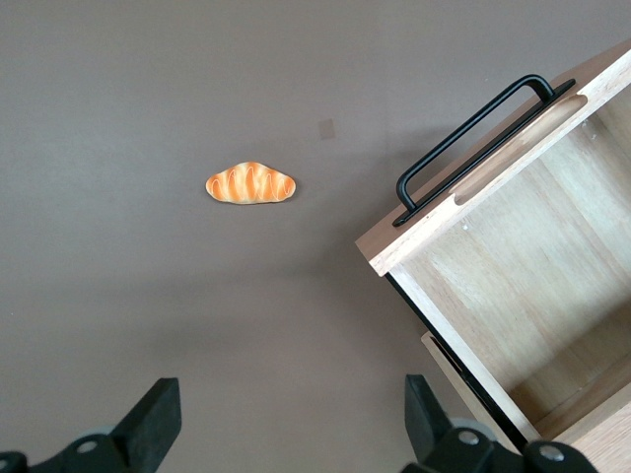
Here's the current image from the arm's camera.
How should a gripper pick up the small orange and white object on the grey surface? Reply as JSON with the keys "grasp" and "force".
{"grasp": "close the fingers across its narrow middle", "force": "gentle"}

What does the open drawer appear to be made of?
Light-coloured wood

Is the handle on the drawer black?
Yes, the drawer's handle is black.

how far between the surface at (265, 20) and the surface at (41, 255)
51.4cm

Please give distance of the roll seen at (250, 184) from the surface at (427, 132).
28.4cm

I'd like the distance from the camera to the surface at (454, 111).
59.1cm

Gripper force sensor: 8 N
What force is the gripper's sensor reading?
The gripper's force sensor reads 8 N.

